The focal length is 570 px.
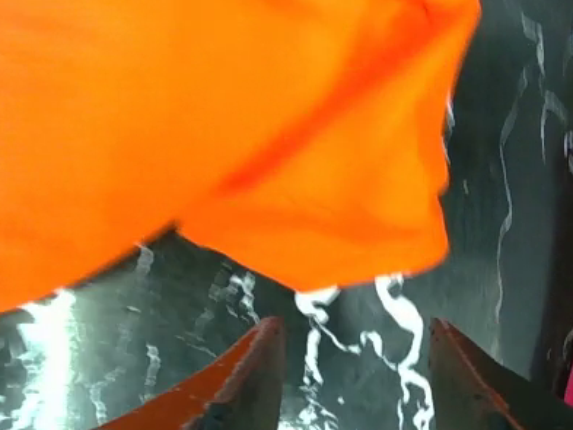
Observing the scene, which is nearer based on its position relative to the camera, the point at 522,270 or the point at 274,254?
the point at 274,254

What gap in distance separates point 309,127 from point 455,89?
10.1 centimetres

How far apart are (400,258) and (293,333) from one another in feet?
0.21

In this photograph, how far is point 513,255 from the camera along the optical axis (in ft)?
0.94

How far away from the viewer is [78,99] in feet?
0.78

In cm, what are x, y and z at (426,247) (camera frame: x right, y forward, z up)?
(6.6, 26.2, -1.5)

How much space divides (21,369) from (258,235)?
12.7 cm

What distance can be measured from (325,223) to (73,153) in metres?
0.10

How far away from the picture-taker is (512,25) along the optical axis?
0.29 meters

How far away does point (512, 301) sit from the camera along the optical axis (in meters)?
0.28

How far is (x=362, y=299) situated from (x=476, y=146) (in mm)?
98

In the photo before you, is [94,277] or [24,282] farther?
[94,277]

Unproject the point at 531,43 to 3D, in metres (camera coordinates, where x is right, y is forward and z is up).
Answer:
(0.128, 0.293, 0.091)

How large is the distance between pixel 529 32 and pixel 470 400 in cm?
25.7

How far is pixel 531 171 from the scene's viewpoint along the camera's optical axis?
0.29 meters

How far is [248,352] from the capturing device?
11.9 cm

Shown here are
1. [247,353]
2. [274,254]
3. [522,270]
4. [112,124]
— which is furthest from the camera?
[522,270]

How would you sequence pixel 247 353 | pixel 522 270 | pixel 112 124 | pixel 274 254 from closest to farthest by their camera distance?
pixel 247 353
pixel 112 124
pixel 274 254
pixel 522 270

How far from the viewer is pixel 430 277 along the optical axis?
283 mm

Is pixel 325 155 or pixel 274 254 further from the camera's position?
pixel 274 254

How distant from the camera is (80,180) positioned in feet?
0.78

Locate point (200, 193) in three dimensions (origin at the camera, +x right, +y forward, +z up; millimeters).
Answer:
(-35, 242, 9)

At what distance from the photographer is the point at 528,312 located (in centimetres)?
28.4
